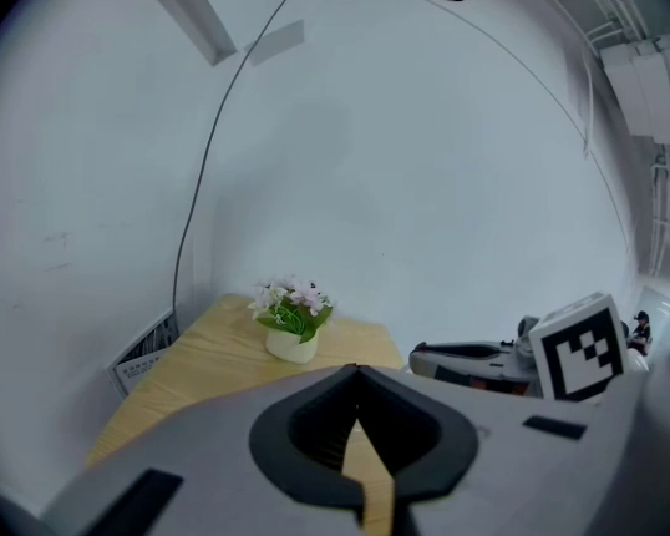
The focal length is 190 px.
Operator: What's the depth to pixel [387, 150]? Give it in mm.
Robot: 549 mm.
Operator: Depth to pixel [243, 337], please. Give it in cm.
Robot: Around 46.1 cm.
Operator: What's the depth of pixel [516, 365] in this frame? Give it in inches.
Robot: About 4.1 in.
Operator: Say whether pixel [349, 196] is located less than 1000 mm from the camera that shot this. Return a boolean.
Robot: True
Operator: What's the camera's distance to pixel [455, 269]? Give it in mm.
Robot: I'd say 652 mm.
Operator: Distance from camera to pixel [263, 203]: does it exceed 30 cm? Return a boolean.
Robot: True
